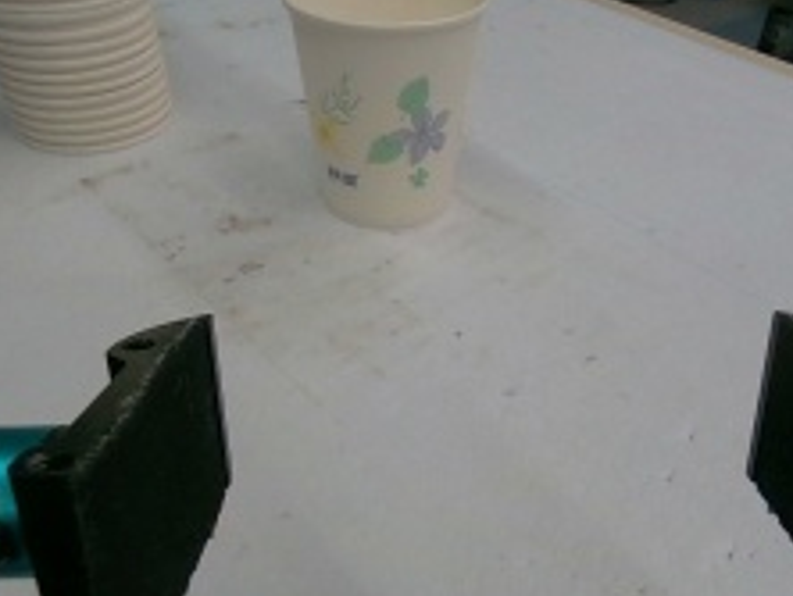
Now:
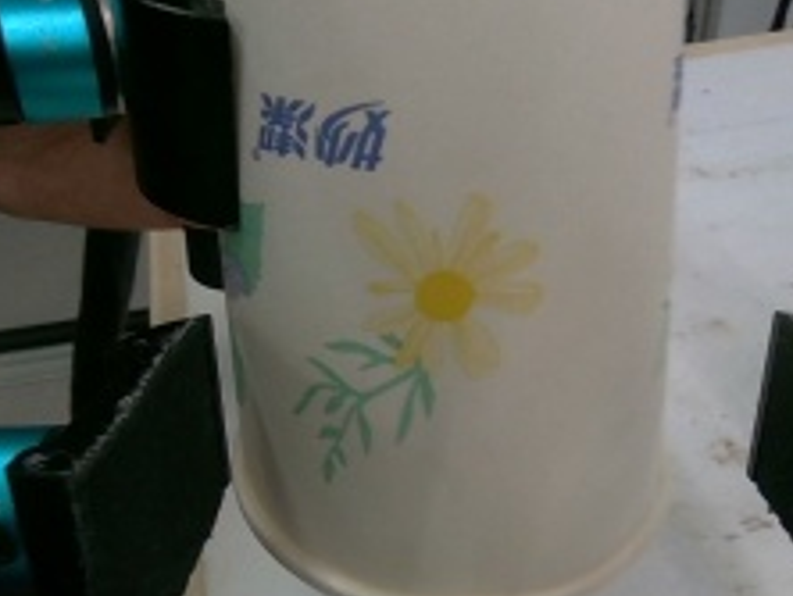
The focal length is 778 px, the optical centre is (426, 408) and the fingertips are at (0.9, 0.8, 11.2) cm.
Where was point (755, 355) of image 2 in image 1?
[262, 155]
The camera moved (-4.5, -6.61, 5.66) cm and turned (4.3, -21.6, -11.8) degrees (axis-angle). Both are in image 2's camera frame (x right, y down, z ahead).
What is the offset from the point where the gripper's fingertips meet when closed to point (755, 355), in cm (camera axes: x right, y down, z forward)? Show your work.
Match in image 1: (262, 155)
Lens distortion: small
Without the rotation = (262, 155) rotated by (-4.3, 21.6, 11.8) degrees = (606, 220)
Disparity in x = 606 − 755 = -149 px
Pixels from centre = 606 − 426 = 180 px
Depth = (focal length × move right − pixels from centre × move ahead) / disparity = (778 × (-4.5) − 180 × 5.66) / (-149) = (-3501 − 1018.8) / (-149) = -4519.8 / (-149) = 30.3 cm
Right of the camera = (x − centre x) × depth / focal length = (755 − 426) × 30.3 / 778 = 12.8 cm
Down from the camera = (y − centre y) × depth / focal length = (355 − 408) × 30.3 / 778 = -2.1 cm
From the fingertips = (right, down, depth) − fingertips = (12.8, -2.1, 30.3) − (0.9, 0.8, 11.2) = (11.9, -2.9, 19.1) cm
Between the fingers? no
